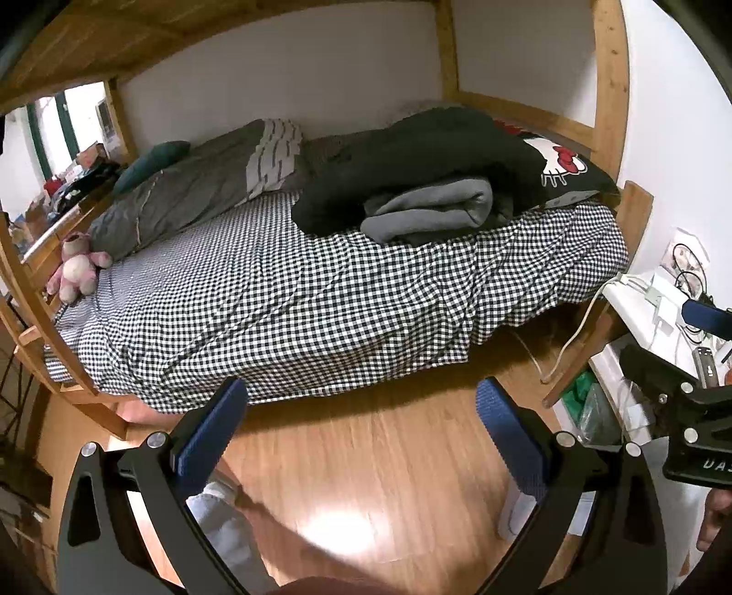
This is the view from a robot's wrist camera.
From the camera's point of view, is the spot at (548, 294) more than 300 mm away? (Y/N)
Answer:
Y
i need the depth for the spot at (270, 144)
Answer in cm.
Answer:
101.7 cm
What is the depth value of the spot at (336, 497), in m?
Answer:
0.684 m
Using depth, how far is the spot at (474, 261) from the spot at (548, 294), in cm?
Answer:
20.2 cm
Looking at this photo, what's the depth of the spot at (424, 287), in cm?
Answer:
55.5 cm
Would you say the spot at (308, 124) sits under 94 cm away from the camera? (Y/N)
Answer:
N
